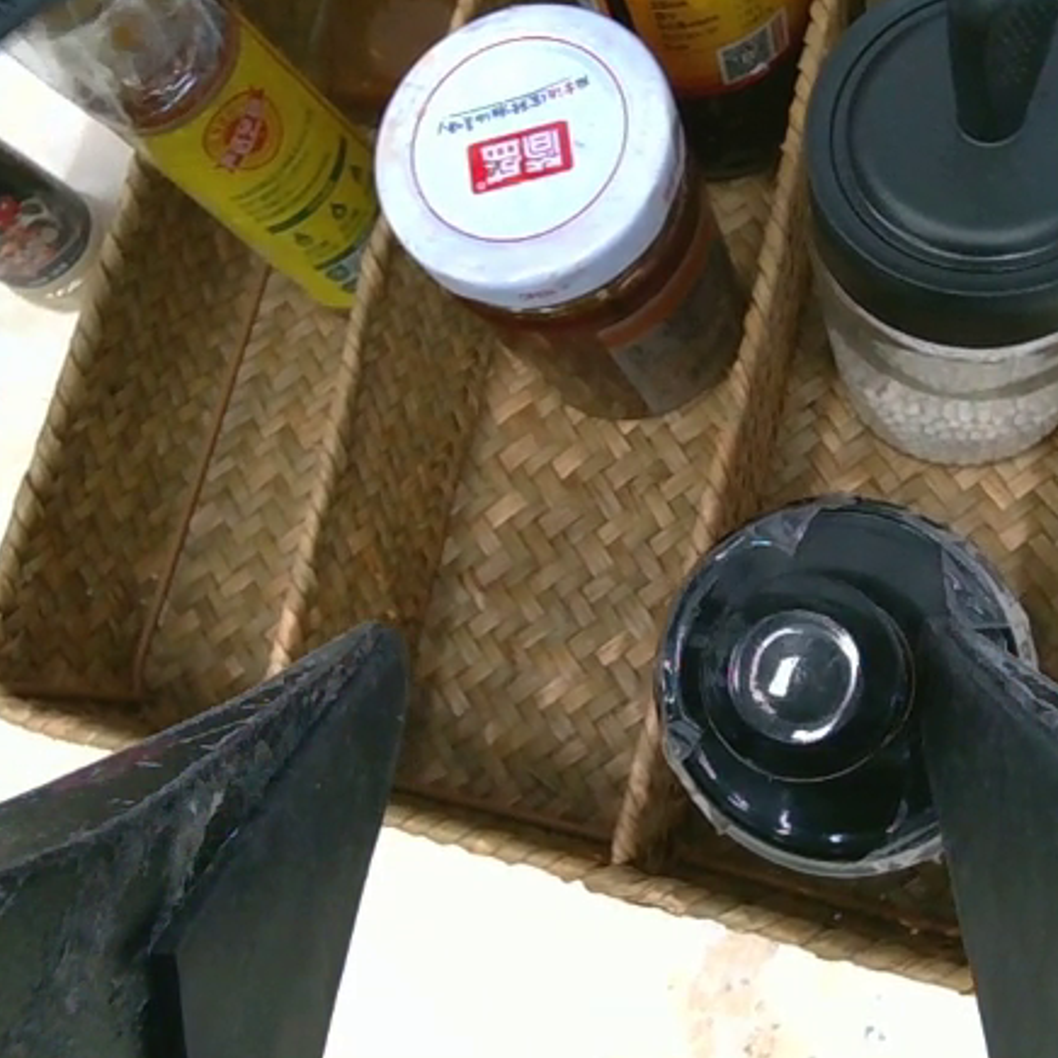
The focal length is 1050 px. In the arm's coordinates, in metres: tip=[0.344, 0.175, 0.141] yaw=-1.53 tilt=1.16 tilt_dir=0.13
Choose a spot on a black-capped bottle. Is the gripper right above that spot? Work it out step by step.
Black-capped bottle: pixel (823, 687)
Going straight down, the gripper lands at: (669, 650)
Offset right in the picture ≈ 0.024 m
Offset up in the picture ≈ -0.008 m
Picture right, in the arm's axes = (cos(yaw), sin(yaw)) = (cos(-1.53), sin(-1.53)) = (0.041, -0.999)
Picture up, in the arm's axes = (-sin(yaw), cos(yaw)) = (0.999, 0.041)
Move = offset right * picture right + offset up * picture up = 0.024 * (0.041, -0.999) + (-0.008) * (0.999, 0.041) = (-0.007, -0.024) m
New position = tip + move = (0.344, 0.175) + (-0.007, -0.024) = (0.337, 0.151) m
Distance to move = sqrt((-0.007)^2 + (-0.024)^2) = 0.025 m
Lined up (within 0.02 m)? 0.025 >= 0.02, so no
